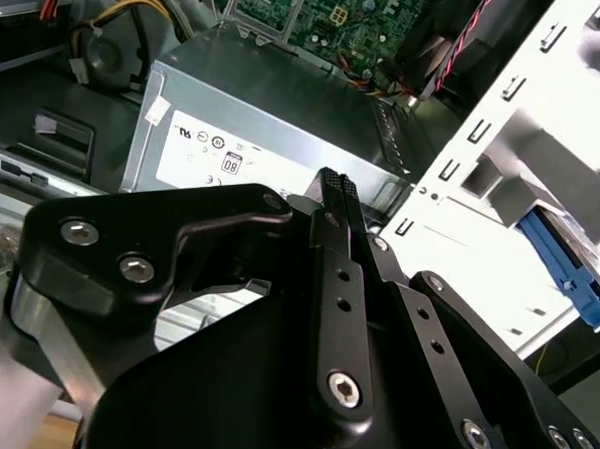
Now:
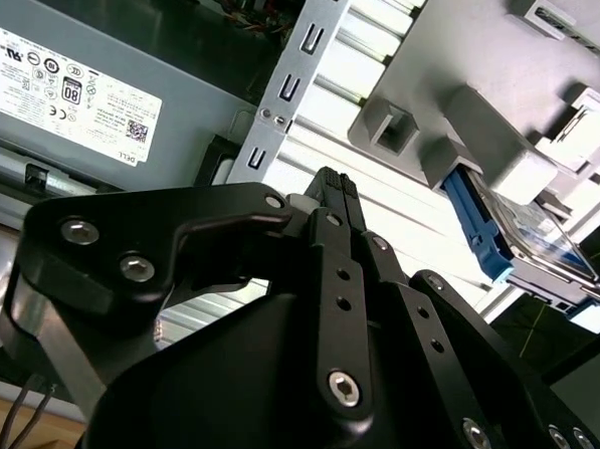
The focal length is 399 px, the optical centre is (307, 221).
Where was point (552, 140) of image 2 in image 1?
out of view
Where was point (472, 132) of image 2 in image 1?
[560, 181]
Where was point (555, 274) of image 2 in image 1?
out of view
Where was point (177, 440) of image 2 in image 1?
on the gripper
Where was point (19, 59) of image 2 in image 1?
[189, 137]
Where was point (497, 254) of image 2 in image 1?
[598, 302]
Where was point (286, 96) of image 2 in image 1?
[444, 177]
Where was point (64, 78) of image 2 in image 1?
[227, 153]
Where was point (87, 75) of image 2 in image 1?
[250, 150]
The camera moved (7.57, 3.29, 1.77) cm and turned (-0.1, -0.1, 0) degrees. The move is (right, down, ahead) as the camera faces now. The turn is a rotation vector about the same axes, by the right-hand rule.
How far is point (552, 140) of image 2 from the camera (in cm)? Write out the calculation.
Match in image 1: out of view, so can't triangulate
Depth by eye: about 34.4 cm
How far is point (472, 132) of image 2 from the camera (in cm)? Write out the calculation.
Match in image 1: (560, 181)
Lens distortion: small
Corrected for the turn = (560, 181) rotated by (0.1, 0.1, 0) degrees = (561, 180)
Shift in x = 561 - 472 = 89 px
Pixels from centre = 561 - 307 = 254 px
Depth = (focal length * move right - pixels from centre * move ahead) / shift = (399 * 7.57 - 254 * 1.77) / 89 = (3020.43 - 449.58) / 89 = 2570.85 / 89 = 28.9 cm
